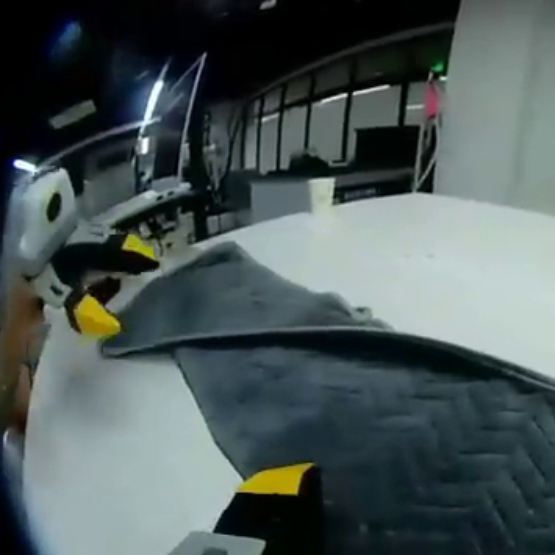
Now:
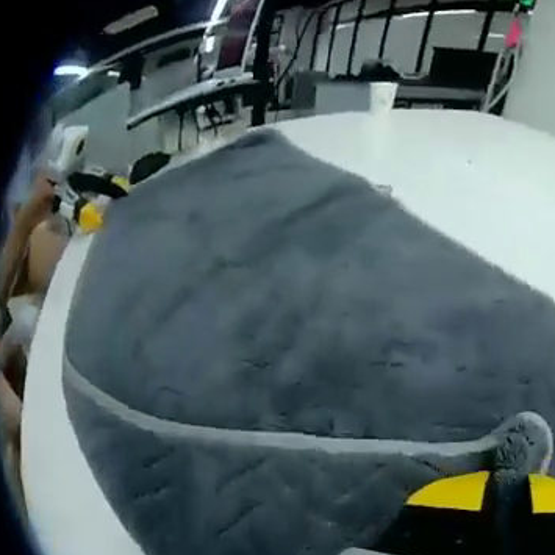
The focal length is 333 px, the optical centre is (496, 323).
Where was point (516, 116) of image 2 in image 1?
[449, 189]
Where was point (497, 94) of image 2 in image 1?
[425, 169]
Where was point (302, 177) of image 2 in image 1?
[269, 306]
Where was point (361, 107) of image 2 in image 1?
[302, 206]
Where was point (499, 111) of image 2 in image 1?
[430, 186]
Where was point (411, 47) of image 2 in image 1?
[335, 133]
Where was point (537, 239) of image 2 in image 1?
[533, 335]
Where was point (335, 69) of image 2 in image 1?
[265, 165]
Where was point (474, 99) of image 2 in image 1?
[404, 178]
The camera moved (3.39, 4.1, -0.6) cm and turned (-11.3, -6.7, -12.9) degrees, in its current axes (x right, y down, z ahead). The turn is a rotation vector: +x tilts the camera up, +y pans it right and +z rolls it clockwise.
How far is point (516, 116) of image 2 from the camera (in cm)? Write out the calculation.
In image 1: (449, 189)
Lens distortion: too large to triangulate
Depth ≈ 234.0 cm
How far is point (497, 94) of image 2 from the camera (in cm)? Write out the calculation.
In image 1: (425, 169)
Lens distortion: too large to triangulate
Depth ≈ 223.6 cm
